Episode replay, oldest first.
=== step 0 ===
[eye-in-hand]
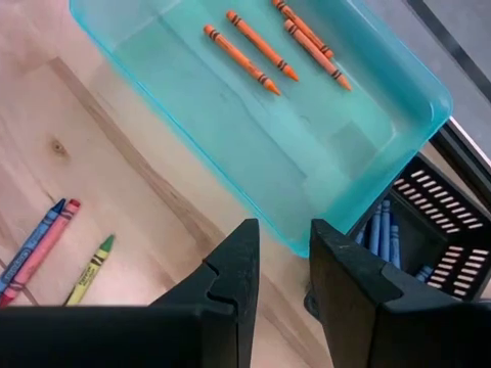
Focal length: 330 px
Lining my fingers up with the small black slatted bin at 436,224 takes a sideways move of 15.5 centimetres to the right.
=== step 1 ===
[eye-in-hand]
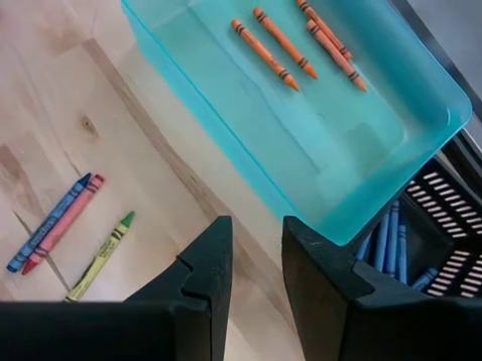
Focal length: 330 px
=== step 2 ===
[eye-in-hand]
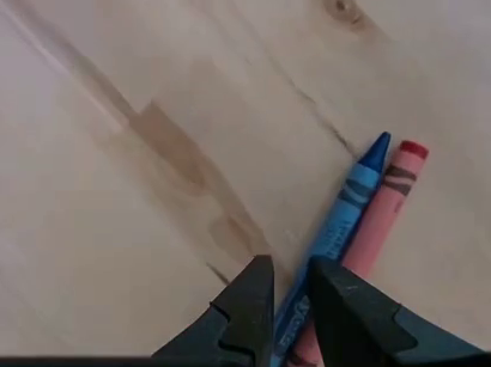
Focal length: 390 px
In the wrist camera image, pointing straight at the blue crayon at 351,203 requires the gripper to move up.
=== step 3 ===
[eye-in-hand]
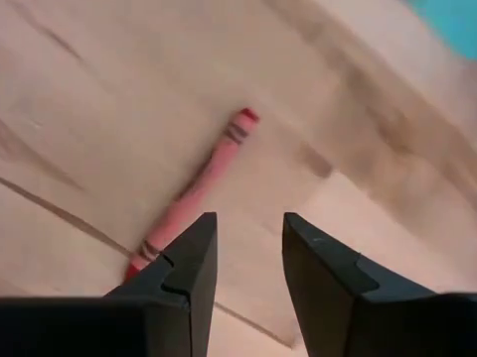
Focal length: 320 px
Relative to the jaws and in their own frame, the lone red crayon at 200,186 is 2.1 centimetres to the left, 0.2 centimetres up and 3.5 centimetres forward.
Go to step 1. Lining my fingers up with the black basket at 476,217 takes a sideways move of 20.1 centimetres to the right.
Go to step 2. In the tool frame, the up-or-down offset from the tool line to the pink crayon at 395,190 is 2.2 centimetres up.
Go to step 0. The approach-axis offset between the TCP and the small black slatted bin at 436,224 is 18.2 centimetres.
